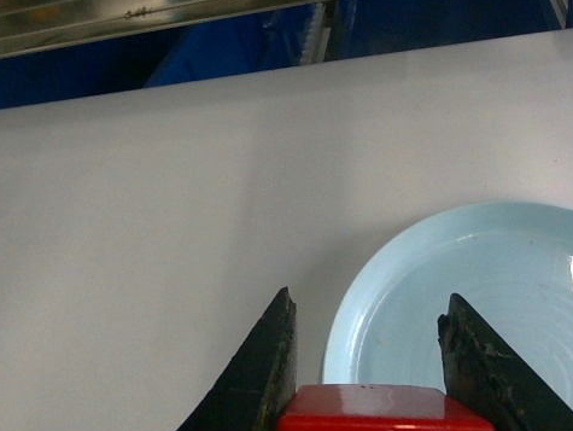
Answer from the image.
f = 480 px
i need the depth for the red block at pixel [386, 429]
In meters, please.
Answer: 0.070m.
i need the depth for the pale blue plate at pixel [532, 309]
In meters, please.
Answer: 0.242m.
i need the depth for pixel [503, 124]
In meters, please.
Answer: 0.314m.
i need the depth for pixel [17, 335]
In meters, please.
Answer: 0.347m.
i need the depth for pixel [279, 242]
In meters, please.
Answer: 0.319m.
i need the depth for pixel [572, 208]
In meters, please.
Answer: 0.267m.
